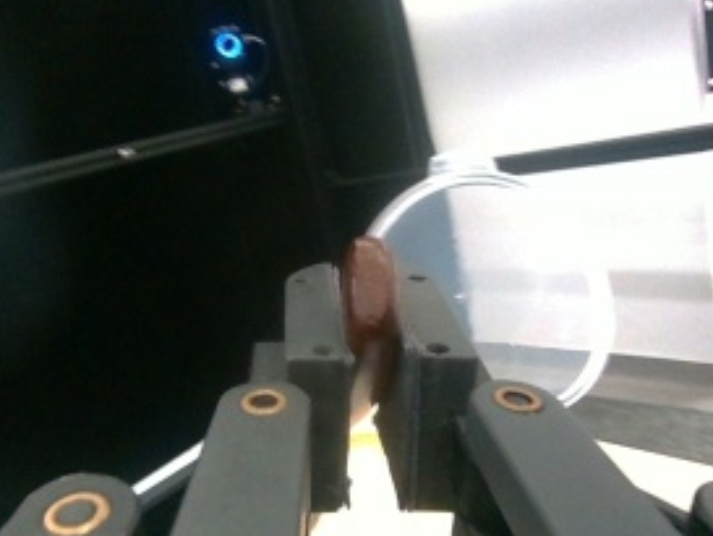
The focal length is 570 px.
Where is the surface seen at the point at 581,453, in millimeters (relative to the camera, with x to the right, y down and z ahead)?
(24, 20, 64)

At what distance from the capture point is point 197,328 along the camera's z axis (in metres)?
1.398

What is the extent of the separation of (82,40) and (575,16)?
127.9 centimetres

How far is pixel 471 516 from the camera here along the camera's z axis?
7.4cm

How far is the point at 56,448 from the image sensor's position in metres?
1.154

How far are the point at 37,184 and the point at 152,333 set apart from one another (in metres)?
0.423

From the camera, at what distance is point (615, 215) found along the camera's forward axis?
5.811ft

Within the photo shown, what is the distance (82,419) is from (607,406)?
1.490 m

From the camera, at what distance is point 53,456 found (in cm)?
115.2

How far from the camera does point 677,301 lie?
1771 millimetres

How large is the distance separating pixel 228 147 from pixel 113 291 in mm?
471

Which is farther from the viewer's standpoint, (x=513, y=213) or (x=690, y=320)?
(x=690, y=320)

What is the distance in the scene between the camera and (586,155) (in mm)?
1156

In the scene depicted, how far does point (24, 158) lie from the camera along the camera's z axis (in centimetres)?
107.7

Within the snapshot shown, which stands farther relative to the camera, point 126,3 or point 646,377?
point 646,377

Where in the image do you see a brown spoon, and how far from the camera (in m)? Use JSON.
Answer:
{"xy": [372, 286], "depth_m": 0.093}

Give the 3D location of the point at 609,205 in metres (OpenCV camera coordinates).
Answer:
(0.748, -0.186, 1.763)
